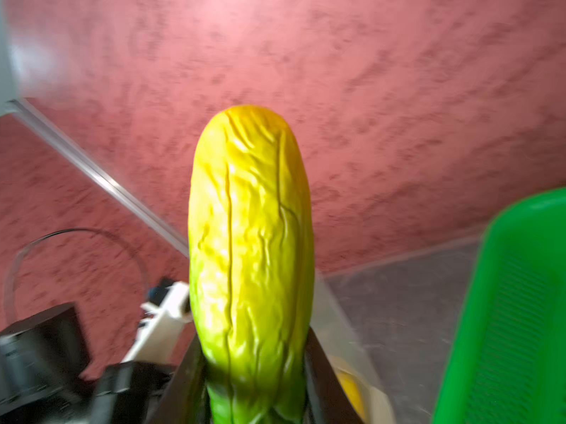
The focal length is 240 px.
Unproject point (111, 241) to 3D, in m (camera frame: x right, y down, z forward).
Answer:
(-0.534, 0.085, 0.687)

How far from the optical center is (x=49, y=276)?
1.845ft

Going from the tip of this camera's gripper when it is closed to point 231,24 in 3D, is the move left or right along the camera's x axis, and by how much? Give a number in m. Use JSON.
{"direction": "left", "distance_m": 0.069}

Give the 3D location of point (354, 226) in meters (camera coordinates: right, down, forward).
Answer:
(0.153, 0.029, 0.541)

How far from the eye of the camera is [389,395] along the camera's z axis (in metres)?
0.377

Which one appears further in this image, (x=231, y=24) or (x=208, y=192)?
(x=231, y=24)

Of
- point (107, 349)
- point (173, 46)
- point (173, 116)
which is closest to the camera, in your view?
point (173, 46)

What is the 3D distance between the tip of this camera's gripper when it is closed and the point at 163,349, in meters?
0.194

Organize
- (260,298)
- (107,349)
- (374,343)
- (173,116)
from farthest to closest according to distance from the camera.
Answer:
(107,349)
(173,116)
(374,343)
(260,298)

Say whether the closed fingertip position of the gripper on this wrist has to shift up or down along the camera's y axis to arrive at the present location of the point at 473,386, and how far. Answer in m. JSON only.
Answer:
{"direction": "down", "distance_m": 0.106}

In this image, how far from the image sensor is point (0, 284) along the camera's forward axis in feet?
1.629

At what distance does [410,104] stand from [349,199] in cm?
19.0

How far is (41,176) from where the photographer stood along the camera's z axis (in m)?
0.614

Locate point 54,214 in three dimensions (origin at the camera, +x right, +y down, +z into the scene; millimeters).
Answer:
(-653, 6, 609)

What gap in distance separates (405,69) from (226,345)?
382 mm

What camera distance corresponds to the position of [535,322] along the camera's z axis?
0.297m

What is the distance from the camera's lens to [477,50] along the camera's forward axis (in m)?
0.304

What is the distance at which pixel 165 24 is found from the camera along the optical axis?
0.371m

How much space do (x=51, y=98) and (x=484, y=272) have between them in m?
0.962

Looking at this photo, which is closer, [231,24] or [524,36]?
[524,36]

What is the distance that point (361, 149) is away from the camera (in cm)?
42.0

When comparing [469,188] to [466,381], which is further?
[469,188]

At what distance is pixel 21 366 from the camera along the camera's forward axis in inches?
7.11

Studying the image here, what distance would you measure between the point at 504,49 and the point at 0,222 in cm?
101.7

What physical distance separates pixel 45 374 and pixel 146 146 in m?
0.505

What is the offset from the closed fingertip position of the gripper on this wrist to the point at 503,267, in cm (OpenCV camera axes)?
(25.9, 1.0, 20.8)

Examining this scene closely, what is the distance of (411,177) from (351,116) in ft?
0.473
